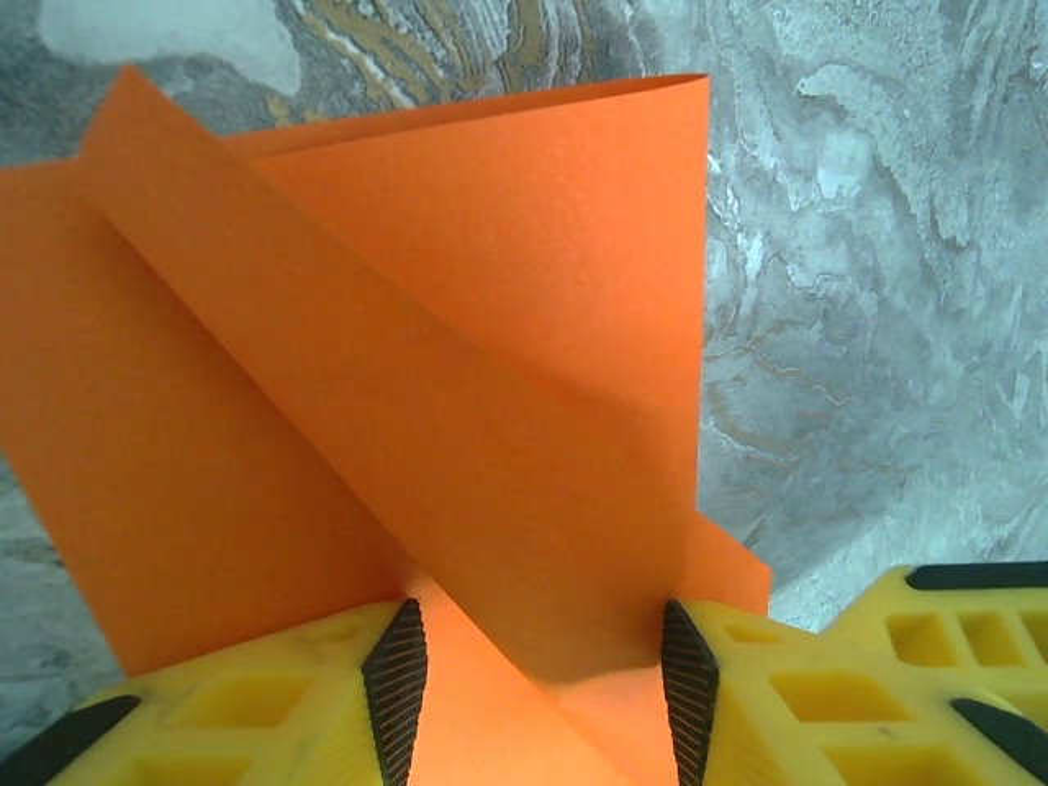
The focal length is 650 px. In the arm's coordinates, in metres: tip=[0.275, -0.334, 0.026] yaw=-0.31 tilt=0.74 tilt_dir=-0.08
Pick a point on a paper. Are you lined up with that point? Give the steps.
Paper: at (431, 311)
Going straight down, the gripper lands at: (541, 635)
Error right in the picture ≈ -0.011 m
Error up in the picture ≈ 0.047 m
Picture right, in the arm's axes = (cos(yaw), sin(yaw)) = (cos(-0.31), sin(-0.31)) = (0.952, -0.305)
Picture up, in the arm's axes = (-sin(yaw), cos(yaw)) = (0.305, 0.952)
Move = error right × picture right + error up × picture up = -0.011 × (0.952, -0.305) + 0.047 × (0.305, 0.952) = (0.004, 0.048) m
New position = tip + move = (0.275, -0.334) + (0.004, 0.048) = (0.279, -0.286) m
Length of the move = √(0.004² + 0.048²) = 0.048 m
Lined up (within 0.02 m)? 0.048 ≥ 0.02, so no
